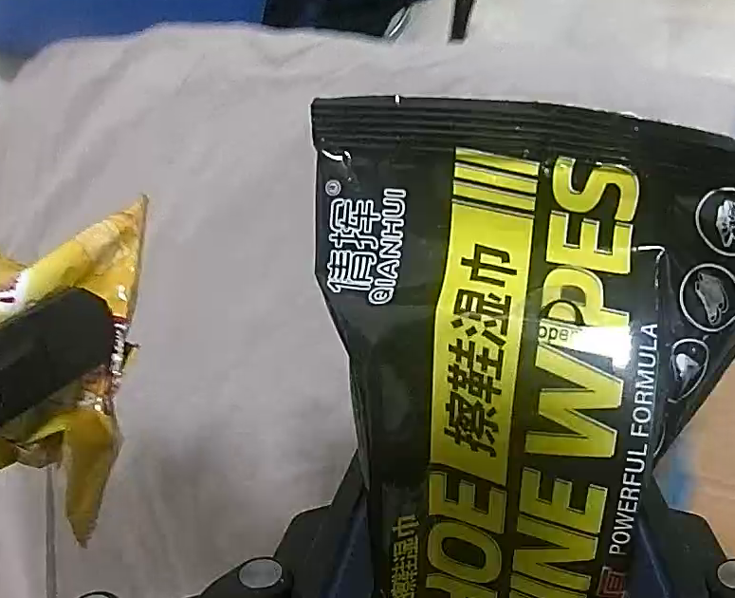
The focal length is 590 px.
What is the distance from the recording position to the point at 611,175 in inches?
3.39

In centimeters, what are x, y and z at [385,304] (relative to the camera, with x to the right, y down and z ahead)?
(0.3, 0.1, 9.8)

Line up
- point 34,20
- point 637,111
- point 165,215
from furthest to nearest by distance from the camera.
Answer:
1. point 34,20
2. point 165,215
3. point 637,111

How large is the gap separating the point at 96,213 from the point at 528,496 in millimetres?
497

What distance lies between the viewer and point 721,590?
63 millimetres

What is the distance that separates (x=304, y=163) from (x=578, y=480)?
367mm

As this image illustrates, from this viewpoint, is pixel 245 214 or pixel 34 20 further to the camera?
pixel 34 20

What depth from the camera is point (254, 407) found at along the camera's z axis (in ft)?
1.285

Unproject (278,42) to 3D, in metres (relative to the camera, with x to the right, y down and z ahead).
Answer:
(-0.084, -0.215, 0.463)

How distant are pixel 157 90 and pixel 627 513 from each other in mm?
531

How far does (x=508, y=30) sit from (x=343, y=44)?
0.409 meters

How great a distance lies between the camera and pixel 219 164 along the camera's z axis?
450 mm

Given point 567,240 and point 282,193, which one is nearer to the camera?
point 567,240

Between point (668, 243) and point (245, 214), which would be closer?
point (668, 243)

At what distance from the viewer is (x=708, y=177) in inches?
3.14

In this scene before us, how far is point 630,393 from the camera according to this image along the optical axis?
8.4cm

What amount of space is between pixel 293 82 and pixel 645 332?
0.415 m

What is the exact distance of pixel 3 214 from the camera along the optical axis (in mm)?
542

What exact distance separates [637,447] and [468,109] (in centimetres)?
6.2

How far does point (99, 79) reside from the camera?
533 millimetres

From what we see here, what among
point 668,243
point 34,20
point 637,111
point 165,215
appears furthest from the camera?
point 34,20

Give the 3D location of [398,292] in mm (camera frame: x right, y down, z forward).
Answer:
(5, -1, 97)

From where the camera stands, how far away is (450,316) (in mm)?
94
